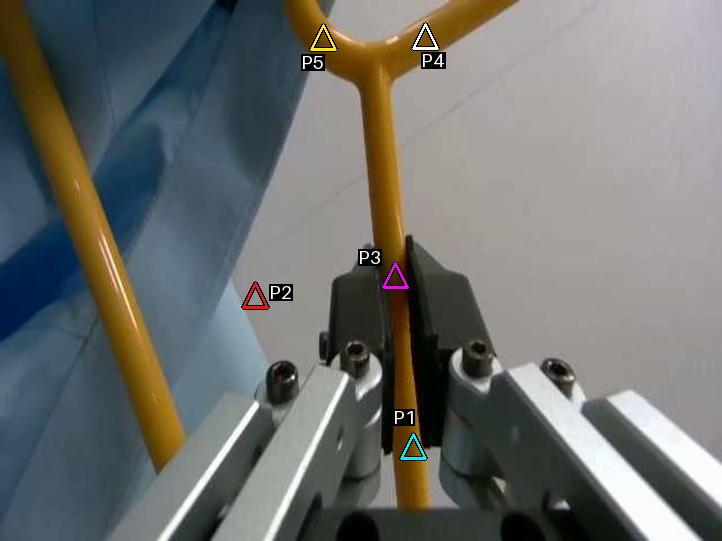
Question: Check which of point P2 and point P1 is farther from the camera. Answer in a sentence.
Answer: The more distant is point P2.

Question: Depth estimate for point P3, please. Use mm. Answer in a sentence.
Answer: The camera is 127 mm from point P3.

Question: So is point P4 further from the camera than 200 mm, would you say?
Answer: no

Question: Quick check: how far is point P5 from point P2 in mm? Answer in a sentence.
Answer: It comes to 534 mm.

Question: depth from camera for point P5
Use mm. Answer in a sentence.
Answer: Its depth is about 127 mm.

